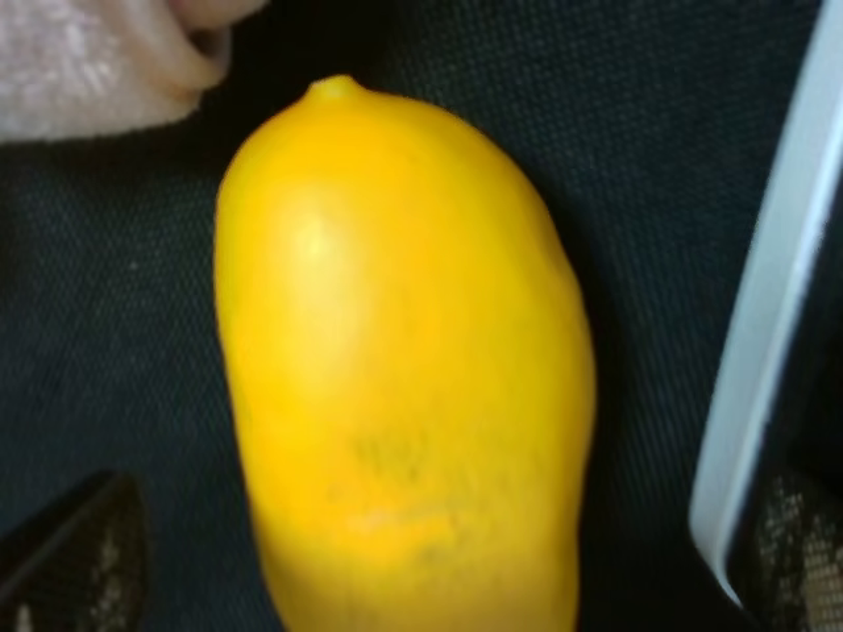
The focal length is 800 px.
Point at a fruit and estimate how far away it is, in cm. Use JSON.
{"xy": [405, 339], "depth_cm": 11.4}
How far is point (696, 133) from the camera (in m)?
0.153
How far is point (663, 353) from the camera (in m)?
0.168
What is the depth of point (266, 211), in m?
0.117
